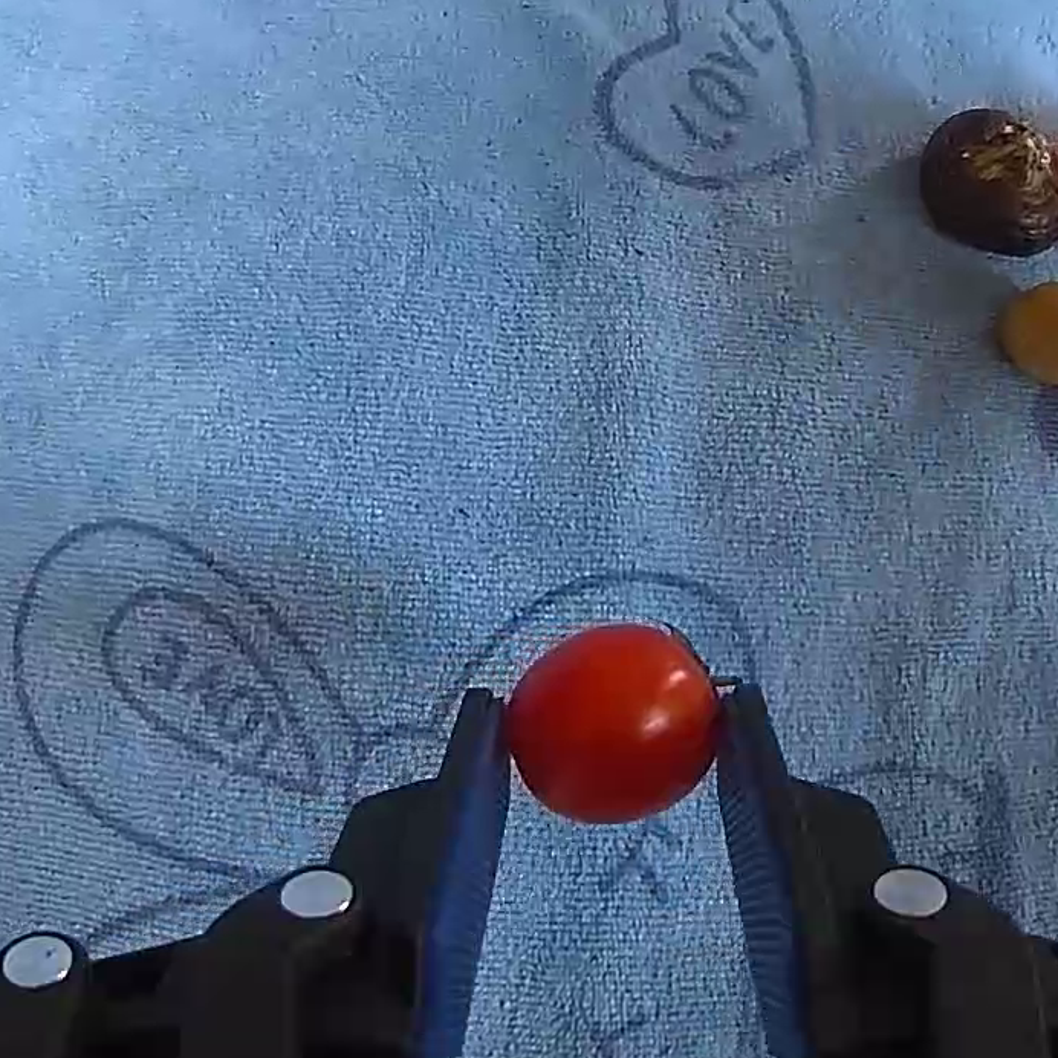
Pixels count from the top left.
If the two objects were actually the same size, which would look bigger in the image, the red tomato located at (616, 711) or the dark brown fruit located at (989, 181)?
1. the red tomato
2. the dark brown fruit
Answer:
1
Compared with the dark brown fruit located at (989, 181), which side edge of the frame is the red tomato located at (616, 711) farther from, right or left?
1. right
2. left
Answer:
1
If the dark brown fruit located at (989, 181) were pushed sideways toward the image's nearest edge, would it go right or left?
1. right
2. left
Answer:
1
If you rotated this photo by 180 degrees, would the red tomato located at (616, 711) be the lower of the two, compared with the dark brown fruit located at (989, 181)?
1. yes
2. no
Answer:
2
